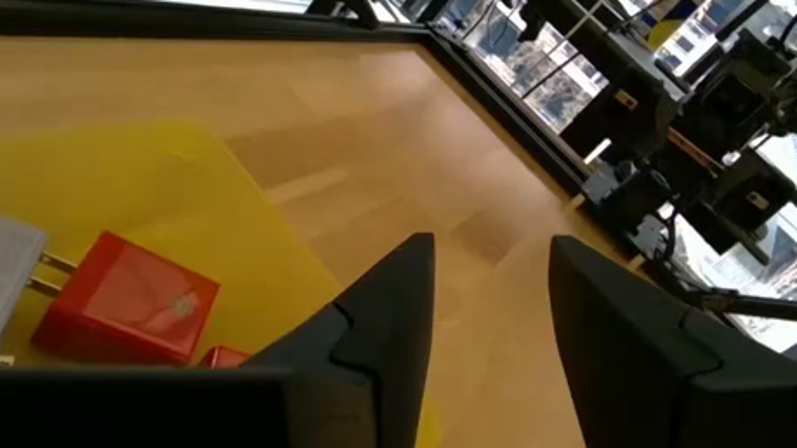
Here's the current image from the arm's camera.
In the plane at right angles to the fingers, the tool must move to align with the red plug block located at (x=129, y=309) by 5.3 inches left and 3.1 inches down.
Projected onto the approach axis, the distance from the fingertips to the red plug block located at (x=129, y=309) comes to 3.7 inches.
